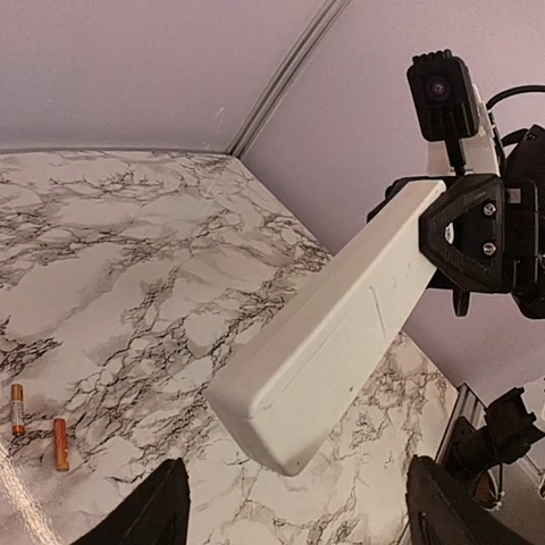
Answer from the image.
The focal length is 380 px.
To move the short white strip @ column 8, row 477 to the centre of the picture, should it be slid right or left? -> right
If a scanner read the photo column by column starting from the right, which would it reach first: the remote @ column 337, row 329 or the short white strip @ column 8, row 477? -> the remote
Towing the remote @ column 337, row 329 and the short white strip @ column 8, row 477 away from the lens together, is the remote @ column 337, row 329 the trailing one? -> yes
